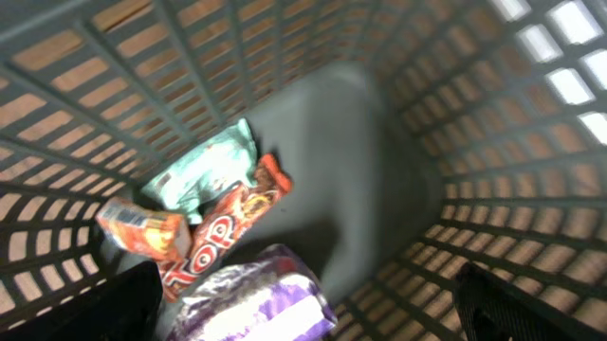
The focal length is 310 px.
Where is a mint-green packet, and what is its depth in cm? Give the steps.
Pixel: (204, 170)
Edge pixels: (164, 207), (256, 144)
Apparent span = sqrt((256 - 164)^2 + (207 - 144)^2) = 112 px
True span ≈ 11.4 cm
Depth = focal length * true span / apparent span = 310 * 11.4 / 112 = 31.6 cm
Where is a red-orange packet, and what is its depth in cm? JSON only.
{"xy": [226, 229], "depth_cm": 33.4}
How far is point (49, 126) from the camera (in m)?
0.168
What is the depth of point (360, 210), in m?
0.361
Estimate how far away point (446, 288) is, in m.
0.265
